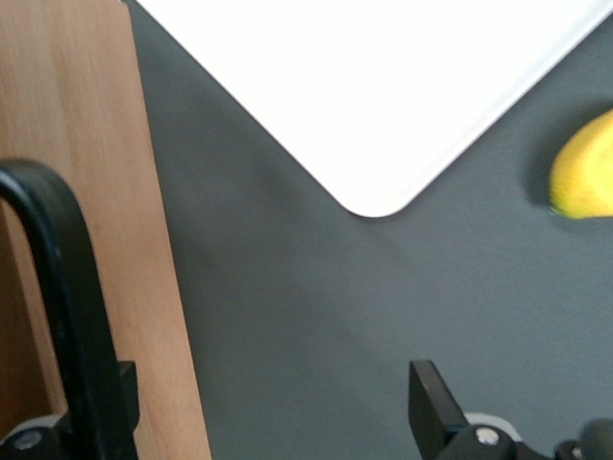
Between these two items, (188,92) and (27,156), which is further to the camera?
(188,92)

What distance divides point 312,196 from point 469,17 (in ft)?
0.565

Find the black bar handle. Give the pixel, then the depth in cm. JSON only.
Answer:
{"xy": [61, 283], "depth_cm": 10.1}

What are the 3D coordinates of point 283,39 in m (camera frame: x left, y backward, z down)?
(0.017, -0.343, -0.145)

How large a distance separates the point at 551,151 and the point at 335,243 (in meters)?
0.173

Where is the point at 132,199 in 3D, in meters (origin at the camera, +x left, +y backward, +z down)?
(0.086, -0.225, -0.015)

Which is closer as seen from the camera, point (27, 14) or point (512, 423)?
point (27, 14)

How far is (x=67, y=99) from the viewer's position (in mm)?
185

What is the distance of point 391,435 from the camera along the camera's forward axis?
403mm

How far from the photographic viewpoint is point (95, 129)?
0.203 m

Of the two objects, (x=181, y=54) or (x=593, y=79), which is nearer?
(x=593, y=79)

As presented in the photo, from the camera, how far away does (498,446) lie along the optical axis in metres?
0.094

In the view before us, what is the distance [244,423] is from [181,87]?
0.306 m

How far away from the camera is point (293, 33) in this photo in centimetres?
34.1

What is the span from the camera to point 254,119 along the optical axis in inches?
14.36

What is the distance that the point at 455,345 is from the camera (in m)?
0.374

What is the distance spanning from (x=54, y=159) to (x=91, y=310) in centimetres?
8.9

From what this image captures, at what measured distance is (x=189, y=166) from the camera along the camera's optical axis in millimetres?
384
